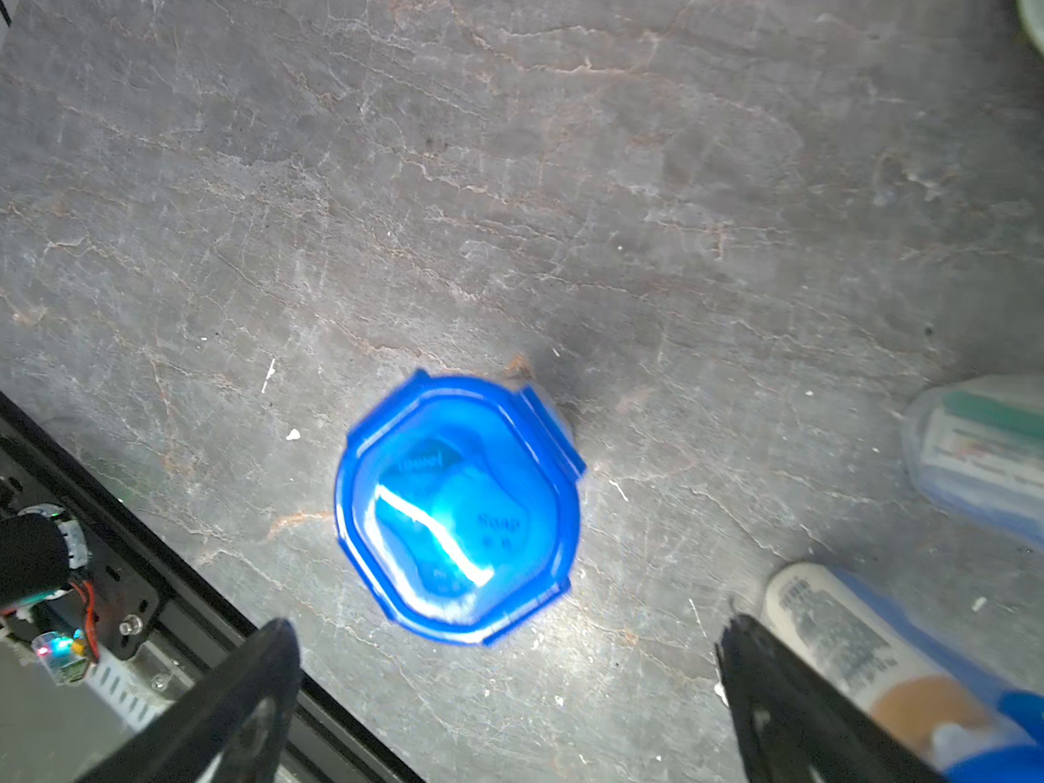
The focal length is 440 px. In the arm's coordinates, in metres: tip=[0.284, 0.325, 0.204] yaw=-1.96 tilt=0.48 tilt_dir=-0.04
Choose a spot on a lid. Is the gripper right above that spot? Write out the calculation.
Lid: pixel (460, 468)
Spot straight below the gripper: (540, 553)
Offset right in the image ≈ -0.026 m
Offset up in the image ≈ 0.025 m
Image right, in the arm's axes = (cos(yaw), sin(yaw)) = (cos(-1.96), sin(-1.96)) = (-0.379, -0.925)
Image up, in the arm's axes = (-sin(yaw), cos(yaw)) = (0.925, -0.379)
Move = offset right × image right + offset up × image up = -0.026 × (-0.379, -0.925) + 0.025 × (0.925, -0.379) = (0.033, 0.015) m
Goal = tip + move = (0.284, 0.325) + (0.033, 0.015) = (0.317, 0.340) m
Length of the move = √(0.033² + 0.015²) = 0.036 m
Lined up (within 0.02 m)? 0.036 ≥ 0.02, so no
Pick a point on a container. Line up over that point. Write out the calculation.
Container: pixel (1026, 452)
Spot straight below the gripper: (540, 553)
Offset right in the image ≈ 0.189 m
Offset up in the image ≈ 0.028 m
Image right, in the arm's axes = (cos(yaw), sin(yaw)) = (cos(-1.96), sin(-1.96)) = (-0.379, -0.925)
Image up, in the arm's axes = (-sin(yaw), cos(yaw)) = (0.925, -0.379)
Move = offset right × image right + offset up × image up = 0.189 × (-0.379, -0.925) + 0.028 × (0.925, -0.379) = (-0.046, -0.185) m
Goal = tip + move = (0.284, 0.325) + (-0.046, -0.185) = (0.238, 0.140) m
Length of the move = √((-0.046)² + (-0.185)²) = 0.191 m
Lined up before the move (within 0.02 m)? 0.191 ≥ 0.02, so no
